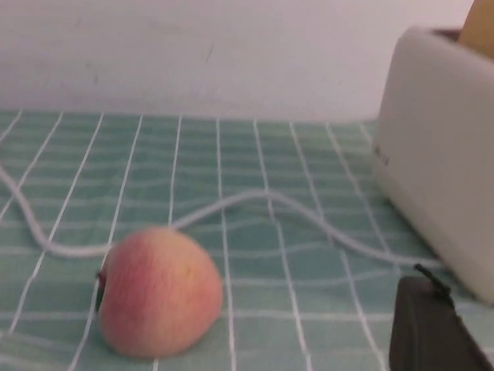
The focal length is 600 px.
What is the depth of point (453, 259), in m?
0.460
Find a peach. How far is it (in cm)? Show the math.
Position in the image: (160, 293)
Opposite edges: (158, 357), (163, 227)
Span in pixels = sqrt((163 - 158)^2 + (357 - 227)^2) = 130 px
Physical span: about 7.7 cm
Depth = focal length * physical span / span in pixels = 600 * 7.7 / 130 = 35.5 cm
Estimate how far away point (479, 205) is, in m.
0.431
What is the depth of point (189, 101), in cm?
77.5
